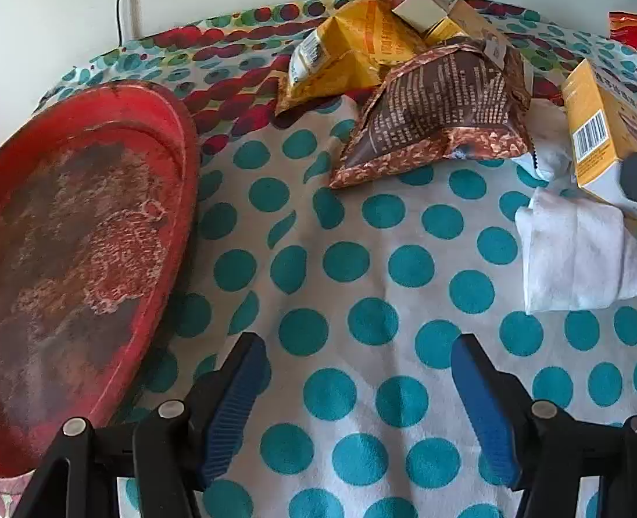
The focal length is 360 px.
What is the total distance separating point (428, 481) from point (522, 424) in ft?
0.290

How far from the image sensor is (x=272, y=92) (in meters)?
0.252

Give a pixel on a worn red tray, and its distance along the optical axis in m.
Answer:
(54, 259), 0.210 m

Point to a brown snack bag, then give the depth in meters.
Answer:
[438, 113], 0.163 meters

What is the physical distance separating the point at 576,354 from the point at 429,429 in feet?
0.287

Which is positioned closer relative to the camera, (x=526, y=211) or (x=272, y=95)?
(x=526, y=211)

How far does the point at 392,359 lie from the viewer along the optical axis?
159 millimetres

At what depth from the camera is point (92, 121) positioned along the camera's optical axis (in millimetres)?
273

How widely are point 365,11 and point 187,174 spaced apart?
6.11 inches

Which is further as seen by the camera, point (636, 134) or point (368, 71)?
point (368, 71)

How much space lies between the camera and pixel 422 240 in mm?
187

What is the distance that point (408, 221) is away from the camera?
194 mm

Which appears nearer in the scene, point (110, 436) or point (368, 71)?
point (110, 436)

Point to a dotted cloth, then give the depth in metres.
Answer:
(363, 259), 0.185 metres

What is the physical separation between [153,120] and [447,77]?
0.720 feet

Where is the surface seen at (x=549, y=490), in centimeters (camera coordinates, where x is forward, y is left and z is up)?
(4.6, -4.1, -4.5)

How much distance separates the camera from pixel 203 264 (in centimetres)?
19.3

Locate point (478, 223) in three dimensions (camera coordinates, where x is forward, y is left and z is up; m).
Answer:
(0.188, -0.091, 0.020)

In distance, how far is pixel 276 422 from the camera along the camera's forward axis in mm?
151

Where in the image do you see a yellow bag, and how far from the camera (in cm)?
(346, 54), 22.3 cm

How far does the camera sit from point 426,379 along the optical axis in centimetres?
15.2
